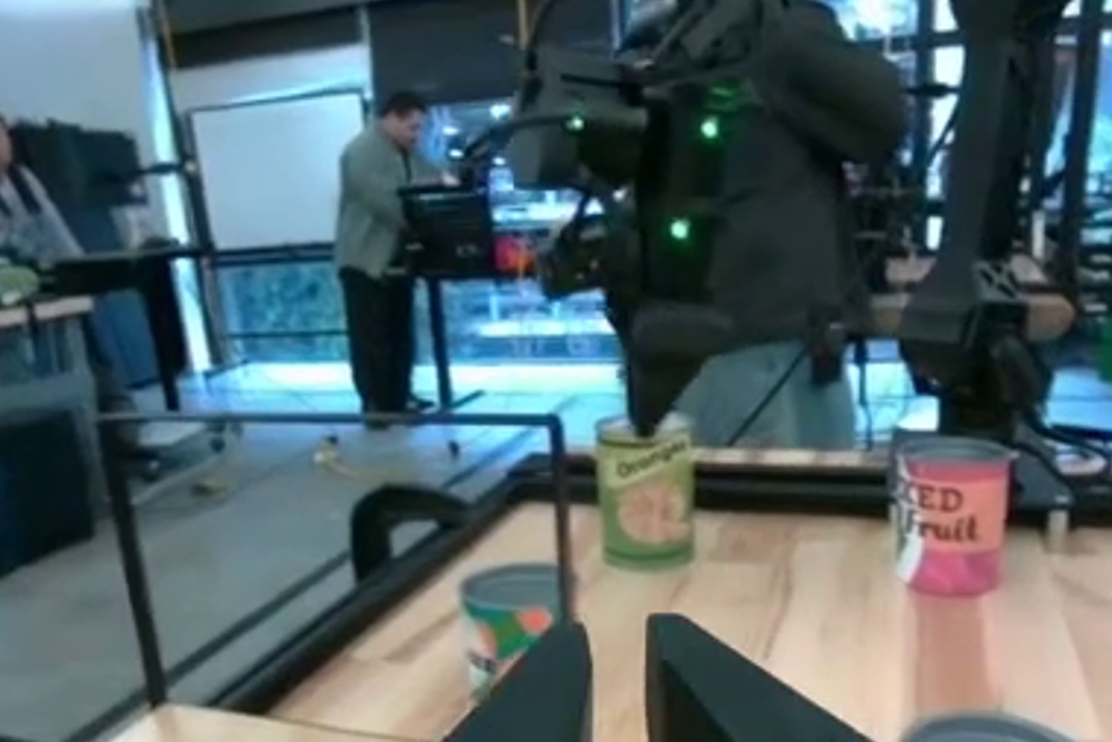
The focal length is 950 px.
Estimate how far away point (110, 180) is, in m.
4.702
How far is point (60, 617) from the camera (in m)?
2.978
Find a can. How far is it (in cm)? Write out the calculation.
Position in the image: (646, 464)
Endpoints: (645, 438), (645, 567)
Apparent size = 567 − 438 = 129 px
Actual size ≈ 9.0 cm
Depth = focal length × actual size ÷ apparent size = 950 × 9.0 ÷ 129 = 66.3 cm
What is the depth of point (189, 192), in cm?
505.6
